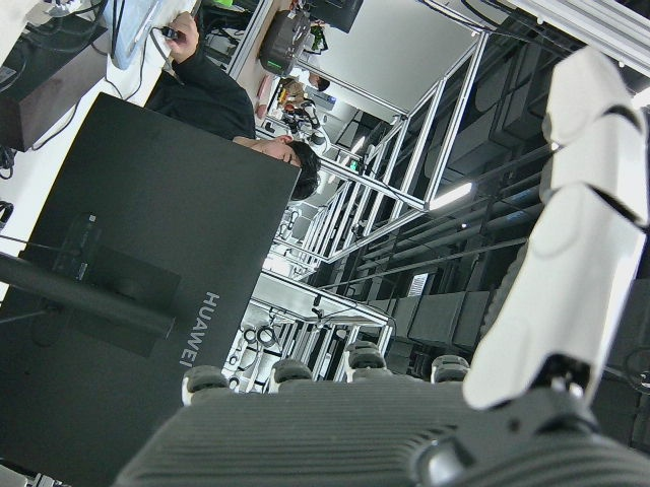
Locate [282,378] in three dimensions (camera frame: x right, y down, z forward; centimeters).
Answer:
(-2.2, 6.6, 23.5)

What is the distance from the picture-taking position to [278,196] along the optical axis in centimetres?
67.9

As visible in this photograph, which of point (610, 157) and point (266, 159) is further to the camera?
point (266, 159)

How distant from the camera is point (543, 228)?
87 mm

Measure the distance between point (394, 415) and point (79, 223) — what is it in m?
0.67

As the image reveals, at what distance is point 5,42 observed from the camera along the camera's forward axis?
479mm

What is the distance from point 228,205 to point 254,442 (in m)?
0.61

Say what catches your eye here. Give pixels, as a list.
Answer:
- big black monitor (124, 291)

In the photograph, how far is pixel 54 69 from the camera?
23.82 inches

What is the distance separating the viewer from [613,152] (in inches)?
3.28

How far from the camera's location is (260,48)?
2621 mm

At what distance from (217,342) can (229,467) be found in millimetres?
600

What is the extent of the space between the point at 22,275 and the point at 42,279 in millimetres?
22

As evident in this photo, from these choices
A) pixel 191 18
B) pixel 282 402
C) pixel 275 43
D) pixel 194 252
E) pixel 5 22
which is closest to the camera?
pixel 282 402

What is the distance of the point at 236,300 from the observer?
66.1 cm

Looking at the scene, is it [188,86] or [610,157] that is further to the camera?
[188,86]

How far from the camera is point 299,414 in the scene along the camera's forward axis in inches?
3.63

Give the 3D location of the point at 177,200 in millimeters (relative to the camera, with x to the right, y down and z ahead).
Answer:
(-211, -66, 668)
